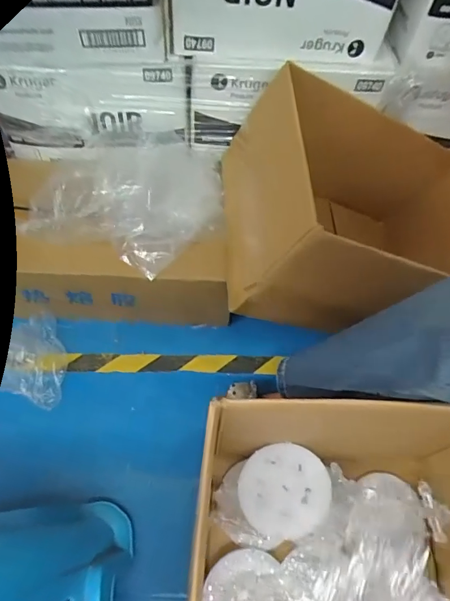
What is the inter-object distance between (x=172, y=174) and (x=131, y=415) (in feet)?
1.537

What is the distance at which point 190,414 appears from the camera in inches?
31.88

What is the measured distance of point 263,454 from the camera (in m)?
0.660

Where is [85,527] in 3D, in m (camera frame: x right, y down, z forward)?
(-0.200, 0.324, 0.613)

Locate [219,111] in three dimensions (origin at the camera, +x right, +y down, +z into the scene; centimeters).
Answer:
(-1.2, -38.2, 86.9)

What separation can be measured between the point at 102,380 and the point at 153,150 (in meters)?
0.462

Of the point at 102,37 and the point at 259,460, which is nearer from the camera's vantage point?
the point at 259,460

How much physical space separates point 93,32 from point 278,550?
90.8cm

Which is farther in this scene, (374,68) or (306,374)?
(374,68)

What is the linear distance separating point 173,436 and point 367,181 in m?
0.755

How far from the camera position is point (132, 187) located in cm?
76.5

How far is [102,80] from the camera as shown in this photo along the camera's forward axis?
0.811m

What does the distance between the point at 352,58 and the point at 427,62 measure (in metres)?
0.137

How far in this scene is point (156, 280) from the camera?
78.4cm

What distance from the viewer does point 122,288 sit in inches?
31.94

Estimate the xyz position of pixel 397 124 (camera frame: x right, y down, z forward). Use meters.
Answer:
(0.362, -0.369, 0.904)

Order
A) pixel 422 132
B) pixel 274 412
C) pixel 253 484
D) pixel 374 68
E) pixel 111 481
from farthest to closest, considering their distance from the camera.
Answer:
pixel 422 132
pixel 374 68
pixel 111 481
pixel 253 484
pixel 274 412

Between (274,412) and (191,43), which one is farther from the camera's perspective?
(191,43)

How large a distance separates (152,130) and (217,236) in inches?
10.87

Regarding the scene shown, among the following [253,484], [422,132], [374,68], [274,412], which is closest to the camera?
[274,412]

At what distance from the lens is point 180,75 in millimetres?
810

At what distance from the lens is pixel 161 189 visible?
0.799 metres

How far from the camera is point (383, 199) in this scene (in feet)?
3.607
